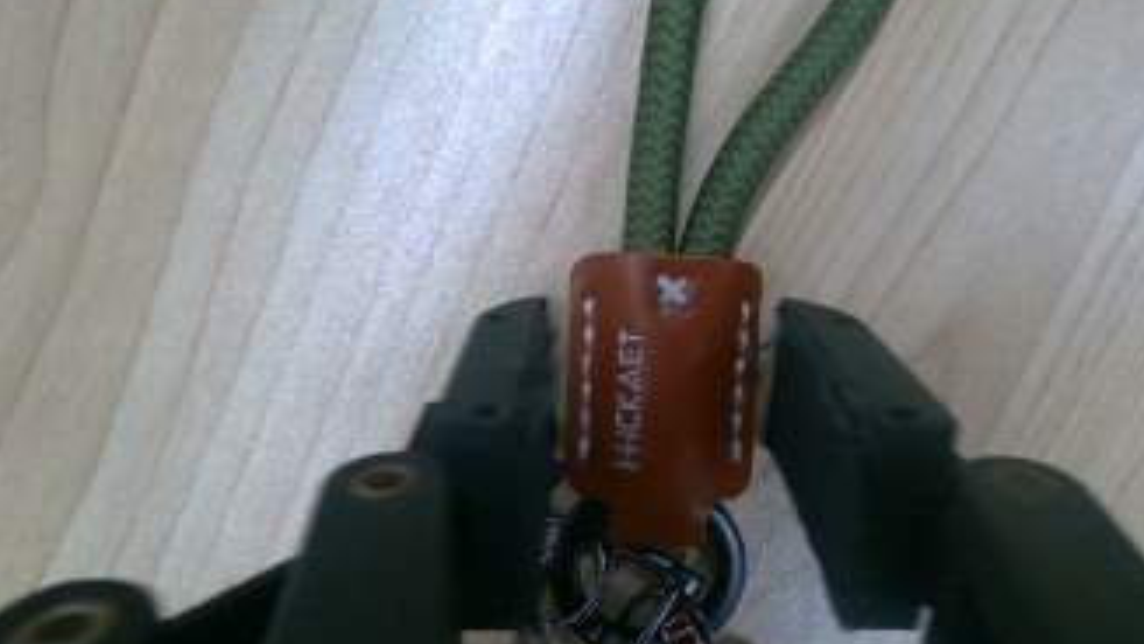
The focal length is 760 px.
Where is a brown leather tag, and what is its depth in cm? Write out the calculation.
Location: (662, 309)
Endpoints: (654, 545), (668, 255)
Apparent size = √((668 - 654)² + (545 - 255)²) = 290 px
Actual size ≈ 3.9 cm
Depth = focal length · actual size / apparent size = 760 · 3.9 / 290 = 10.2 cm
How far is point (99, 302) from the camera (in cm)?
10.8
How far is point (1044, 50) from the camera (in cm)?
10.7
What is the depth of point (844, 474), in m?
0.08
